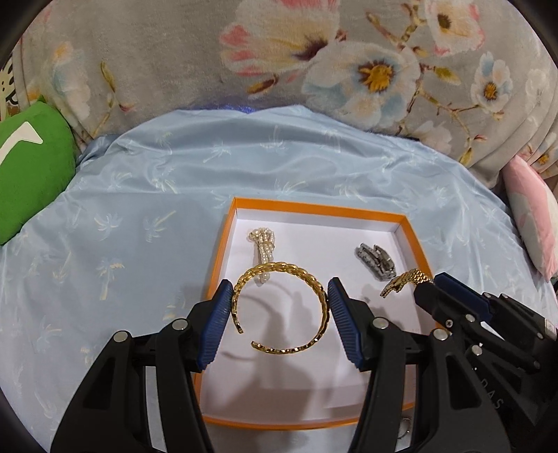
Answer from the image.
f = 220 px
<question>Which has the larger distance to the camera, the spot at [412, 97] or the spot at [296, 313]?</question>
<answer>the spot at [412, 97]</answer>
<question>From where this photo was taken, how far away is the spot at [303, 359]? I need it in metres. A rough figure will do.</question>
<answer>0.14 metres</answer>
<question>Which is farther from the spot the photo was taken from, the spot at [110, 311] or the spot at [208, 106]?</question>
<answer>the spot at [208, 106]</answer>
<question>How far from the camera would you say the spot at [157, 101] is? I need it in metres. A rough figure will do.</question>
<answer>0.29 metres</answer>
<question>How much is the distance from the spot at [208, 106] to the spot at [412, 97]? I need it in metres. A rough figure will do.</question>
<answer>0.39 metres</answer>
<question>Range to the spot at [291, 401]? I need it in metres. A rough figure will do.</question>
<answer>0.12 metres</answer>
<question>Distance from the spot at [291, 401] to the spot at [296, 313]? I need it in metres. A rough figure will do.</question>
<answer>0.08 metres</answer>
